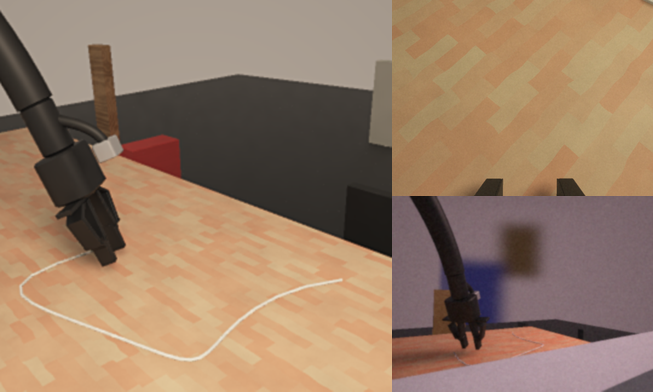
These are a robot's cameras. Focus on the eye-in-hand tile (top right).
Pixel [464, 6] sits 7.5 inches from the camera.
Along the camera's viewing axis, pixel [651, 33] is 7.1 inches out.
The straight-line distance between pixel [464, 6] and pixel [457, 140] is 4.9 inches.
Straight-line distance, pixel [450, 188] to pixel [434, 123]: 1.8 inches.
